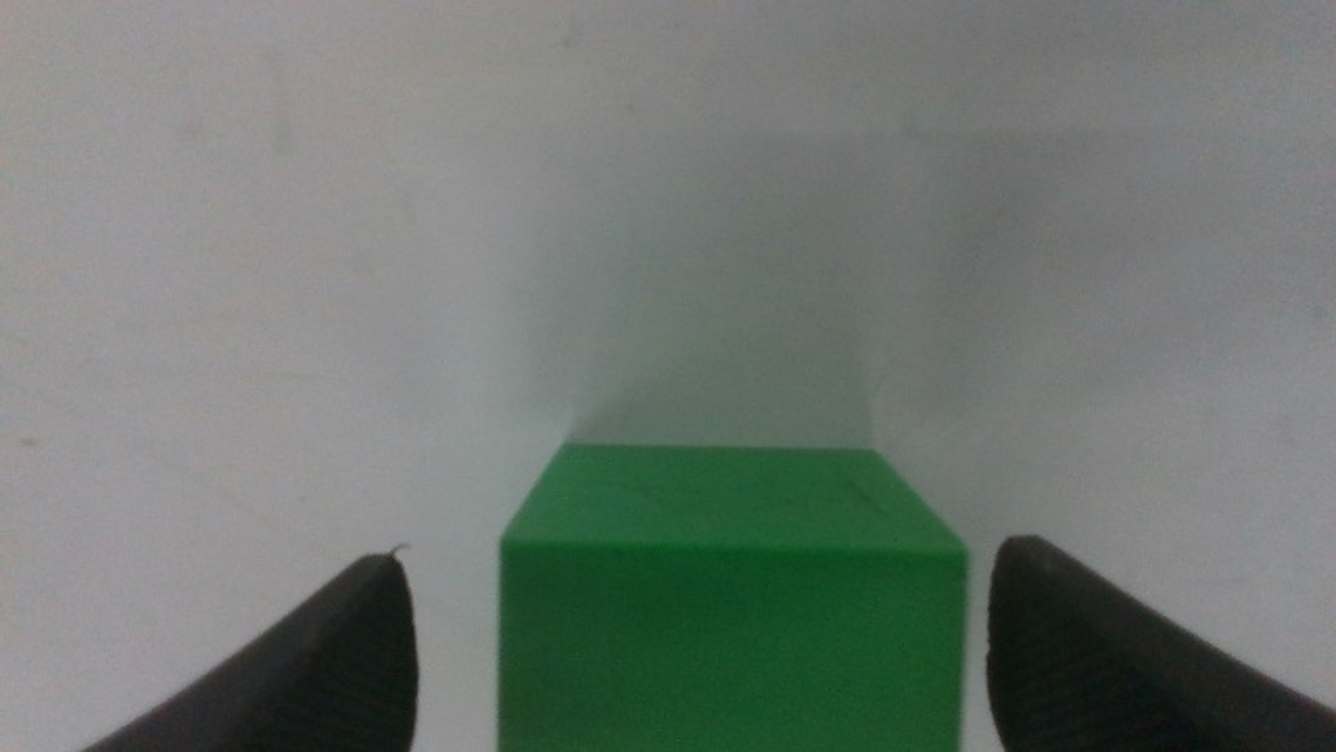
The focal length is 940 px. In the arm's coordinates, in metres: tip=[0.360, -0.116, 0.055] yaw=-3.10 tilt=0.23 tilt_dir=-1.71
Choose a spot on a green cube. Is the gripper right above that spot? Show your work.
Green cube: at (731, 608)
Where the gripper would land: (698, 622)
Offset right in the picture ≈ 0.003 m
Offset up in the picture ≈ 0.006 m
Picture right, in the arm's axes = (cos(yaw), sin(yaw)) = (cos(-3.10), sin(-3.10)) = (-0.999, -0.042)
Picture up, in the arm's axes = (-sin(yaw), cos(yaw)) = (0.042, -0.999)
Move = offset right × picture right + offset up × picture up = 0.003 × (-0.999, -0.042) + 0.006 × (0.042, -0.999) = (-0.003, -0.006) m
New position = tip + move = (0.360, -0.116) + (-0.003, -0.006) = (0.357, -0.122) m
Distance to move = √((-0.003)² + (-0.006)²) = 0.007 m
Lined up (within 0.02 m)? 0.007 < 0.02, so yes
